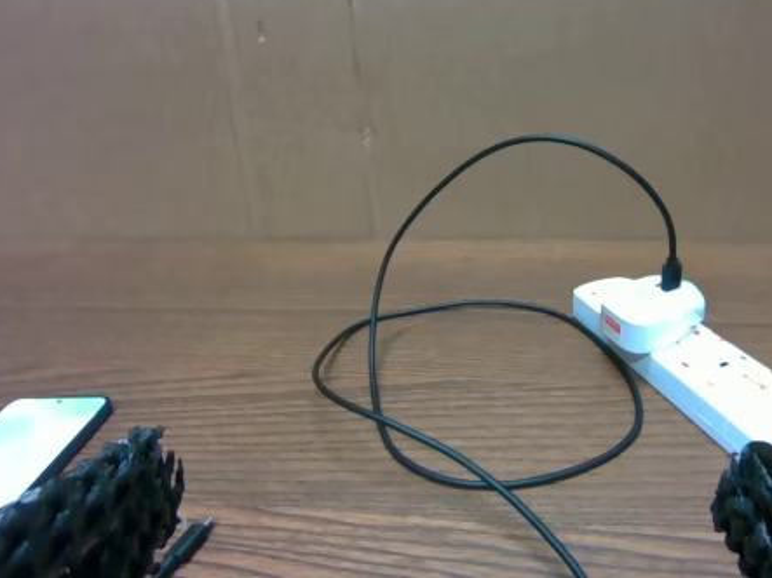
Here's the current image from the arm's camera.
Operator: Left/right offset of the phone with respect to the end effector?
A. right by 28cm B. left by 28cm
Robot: B.
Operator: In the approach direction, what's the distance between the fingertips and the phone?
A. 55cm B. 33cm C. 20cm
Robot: C.
